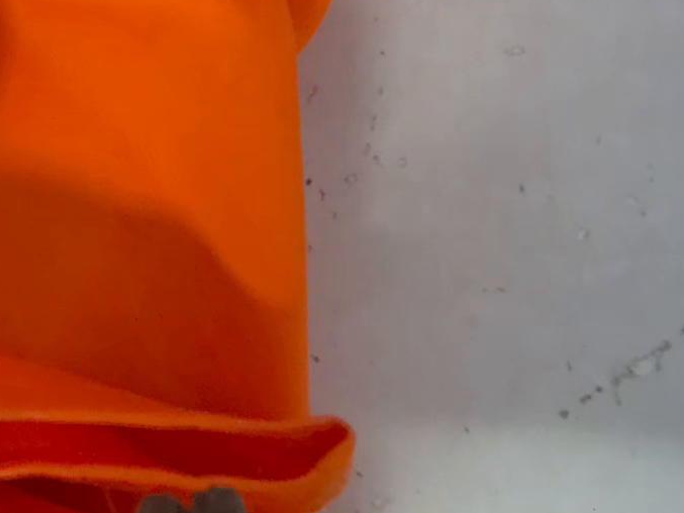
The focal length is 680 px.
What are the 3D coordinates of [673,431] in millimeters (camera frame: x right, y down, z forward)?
(63, 31, 163)

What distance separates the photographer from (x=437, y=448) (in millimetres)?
163

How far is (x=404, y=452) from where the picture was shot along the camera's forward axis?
0.163 meters

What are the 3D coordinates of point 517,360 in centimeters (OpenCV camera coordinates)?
(3.5, 1.9, 16.3)

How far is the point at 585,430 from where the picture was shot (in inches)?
6.41

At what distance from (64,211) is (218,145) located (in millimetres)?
41

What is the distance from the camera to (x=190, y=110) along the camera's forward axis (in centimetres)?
13.8

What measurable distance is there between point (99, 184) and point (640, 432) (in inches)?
4.81

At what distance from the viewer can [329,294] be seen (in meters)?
0.162

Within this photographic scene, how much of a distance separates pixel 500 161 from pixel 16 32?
11.4cm

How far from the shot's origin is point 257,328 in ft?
0.464

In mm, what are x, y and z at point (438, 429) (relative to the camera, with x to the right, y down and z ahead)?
(19, 33, 163)

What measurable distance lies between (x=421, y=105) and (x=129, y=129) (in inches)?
2.63

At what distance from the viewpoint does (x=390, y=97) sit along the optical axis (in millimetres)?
161

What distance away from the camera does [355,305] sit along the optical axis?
0.532 feet

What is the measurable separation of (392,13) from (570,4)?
3.8 centimetres

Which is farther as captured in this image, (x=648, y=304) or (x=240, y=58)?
(x=648, y=304)

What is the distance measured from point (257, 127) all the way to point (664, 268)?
89 mm

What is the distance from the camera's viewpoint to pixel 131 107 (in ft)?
0.463
